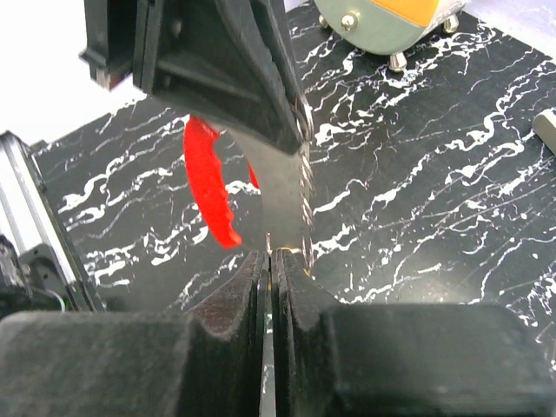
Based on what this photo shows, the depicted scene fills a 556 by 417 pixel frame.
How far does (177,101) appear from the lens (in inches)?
6.57

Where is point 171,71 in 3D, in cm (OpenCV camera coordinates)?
(-4.8, -6.2, 15.1)

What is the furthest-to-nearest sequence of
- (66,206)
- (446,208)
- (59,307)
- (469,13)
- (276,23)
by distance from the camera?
(469,13) → (66,206) → (446,208) → (59,307) → (276,23)

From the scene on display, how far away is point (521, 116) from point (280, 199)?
43.1cm

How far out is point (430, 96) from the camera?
488 millimetres

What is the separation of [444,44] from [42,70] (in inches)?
23.90

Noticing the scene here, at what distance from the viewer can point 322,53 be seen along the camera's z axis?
55.0cm

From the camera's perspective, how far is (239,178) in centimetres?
45.1

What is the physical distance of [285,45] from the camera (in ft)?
0.513

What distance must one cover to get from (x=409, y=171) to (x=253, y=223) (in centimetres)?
20.8

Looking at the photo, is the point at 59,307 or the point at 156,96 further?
the point at 59,307

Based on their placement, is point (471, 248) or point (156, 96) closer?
point (156, 96)

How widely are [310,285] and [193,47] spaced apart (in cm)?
11.8

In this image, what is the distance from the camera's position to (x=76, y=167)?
1.597 ft

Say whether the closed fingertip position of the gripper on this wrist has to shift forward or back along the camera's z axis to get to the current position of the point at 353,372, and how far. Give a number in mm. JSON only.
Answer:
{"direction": "back", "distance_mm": 113}

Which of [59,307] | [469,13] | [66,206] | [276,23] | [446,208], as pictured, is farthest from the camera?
[469,13]

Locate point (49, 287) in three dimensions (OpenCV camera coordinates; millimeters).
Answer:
(-270, 89, 399)

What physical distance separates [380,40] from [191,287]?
41.7cm

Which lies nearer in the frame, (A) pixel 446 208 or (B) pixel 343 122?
(A) pixel 446 208

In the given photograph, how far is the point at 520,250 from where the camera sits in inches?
14.67

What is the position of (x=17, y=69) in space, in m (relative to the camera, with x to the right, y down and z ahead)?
(-0.361, -0.196, 0.468)

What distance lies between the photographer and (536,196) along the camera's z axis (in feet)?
1.317

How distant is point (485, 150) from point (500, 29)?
0.829ft

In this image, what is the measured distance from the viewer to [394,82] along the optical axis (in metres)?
0.506

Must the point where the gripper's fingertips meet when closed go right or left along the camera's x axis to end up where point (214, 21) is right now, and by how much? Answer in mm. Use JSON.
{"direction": "left", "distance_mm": 18}

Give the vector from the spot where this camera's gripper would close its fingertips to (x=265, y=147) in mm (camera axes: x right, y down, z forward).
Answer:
(1, -52, 37)

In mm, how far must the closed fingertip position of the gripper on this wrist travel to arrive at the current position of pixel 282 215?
65
